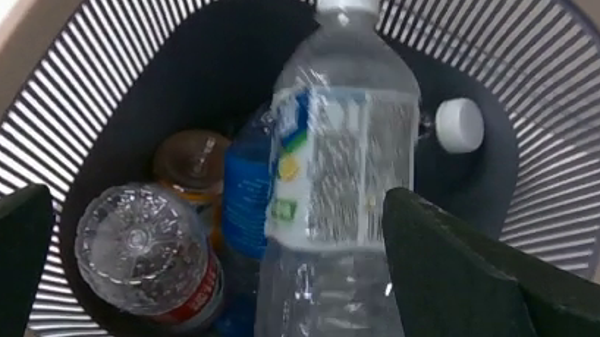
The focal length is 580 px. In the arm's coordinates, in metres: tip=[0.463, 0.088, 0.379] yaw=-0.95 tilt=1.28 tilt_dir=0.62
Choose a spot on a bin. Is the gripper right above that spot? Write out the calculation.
Bin: pixel (157, 27)
Where the gripper would land: (236, 303)
Gap right in the image ≈ -0.043 m
Gap up in the image ≈ 0.143 m
Image right, in the arm's axes = (cos(yaw), sin(yaw)) = (cos(-0.95), sin(-0.95)) = (0.582, -0.813)
Image up, in the arm's axes = (-sin(yaw), cos(yaw)) = (0.813, 0.582)
Move = gap right × image right + gap up × image up = -0.043 × (0.582, -0.813) + 0.143 × (0.813, 0.582) = (0.091, 0.118) m
Target = tip + move = (0.463, 0.088) + (0.091, 0.118) = (0.554, 0.206) m
Distance to move = √(0.091² + 0.118²) = 0.149 m
Lined up (within 0.02 m)? 0.149 ≥ 0.02, so no
